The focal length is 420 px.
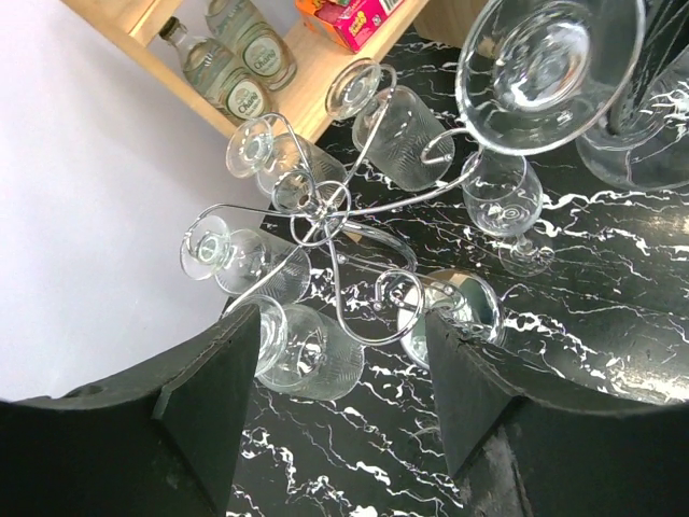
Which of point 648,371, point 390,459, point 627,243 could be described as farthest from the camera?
point 390,459

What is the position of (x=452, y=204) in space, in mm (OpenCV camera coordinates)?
(162, -89, 638)

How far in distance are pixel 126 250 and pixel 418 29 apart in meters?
0.65

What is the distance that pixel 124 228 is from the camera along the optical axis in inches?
24.74

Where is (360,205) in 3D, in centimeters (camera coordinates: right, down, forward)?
(2.4, -9.9, 73.0)

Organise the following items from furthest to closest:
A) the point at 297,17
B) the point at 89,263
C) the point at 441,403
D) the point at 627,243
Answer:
1. the point at 297,17
2. the point at 89,263
3. the point at 627,243
4. the point at 441,403

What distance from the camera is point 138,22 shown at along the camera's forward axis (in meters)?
0.37

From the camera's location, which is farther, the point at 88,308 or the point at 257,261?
the point at 88,308

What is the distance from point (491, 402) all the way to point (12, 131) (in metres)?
0.63

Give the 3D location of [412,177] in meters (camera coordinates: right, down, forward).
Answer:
(0.063, -0.081, 0.398)

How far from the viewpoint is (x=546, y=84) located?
162 mm

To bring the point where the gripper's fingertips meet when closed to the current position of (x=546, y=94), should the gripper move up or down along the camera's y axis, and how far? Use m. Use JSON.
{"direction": "up", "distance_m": 0.085}

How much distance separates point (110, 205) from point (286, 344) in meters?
0.45

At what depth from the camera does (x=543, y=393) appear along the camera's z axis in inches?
2.92

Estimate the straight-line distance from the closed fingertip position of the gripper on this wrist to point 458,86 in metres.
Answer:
0.12

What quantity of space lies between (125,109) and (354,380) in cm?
51.5

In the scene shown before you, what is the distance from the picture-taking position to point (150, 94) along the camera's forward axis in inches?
24.32

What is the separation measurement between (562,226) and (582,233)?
0.03 m

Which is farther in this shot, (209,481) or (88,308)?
(88,308)

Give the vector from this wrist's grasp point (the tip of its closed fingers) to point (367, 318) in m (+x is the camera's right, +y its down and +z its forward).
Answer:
(0.035, 0.066, 0.492)

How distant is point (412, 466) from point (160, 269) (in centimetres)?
48.9

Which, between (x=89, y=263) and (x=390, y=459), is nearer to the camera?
(x=390, y=459)

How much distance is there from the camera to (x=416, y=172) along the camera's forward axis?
39.4 cm

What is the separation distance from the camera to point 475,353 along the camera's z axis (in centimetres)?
9.9

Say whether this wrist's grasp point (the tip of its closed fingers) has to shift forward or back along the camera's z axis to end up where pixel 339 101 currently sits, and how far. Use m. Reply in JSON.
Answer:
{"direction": "forward", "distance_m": 0.190}

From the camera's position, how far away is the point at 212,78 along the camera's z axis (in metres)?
0.50

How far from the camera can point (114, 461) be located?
5.7 centimetres
